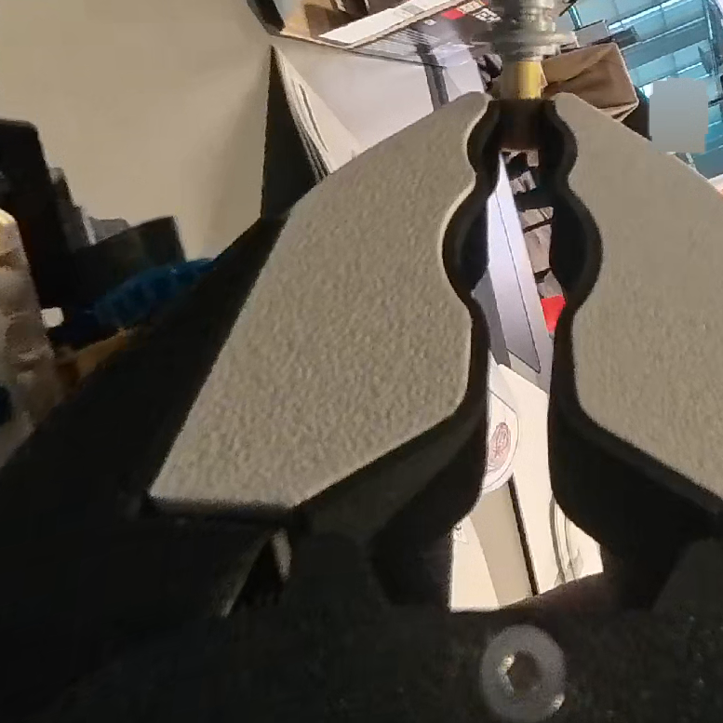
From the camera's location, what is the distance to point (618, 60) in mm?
3472

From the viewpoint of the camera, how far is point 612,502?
7.4 cm

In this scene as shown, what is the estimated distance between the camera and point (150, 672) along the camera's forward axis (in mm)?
61

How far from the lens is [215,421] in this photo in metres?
0.079

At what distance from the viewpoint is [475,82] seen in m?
0.699

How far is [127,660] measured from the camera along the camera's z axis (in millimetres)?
62
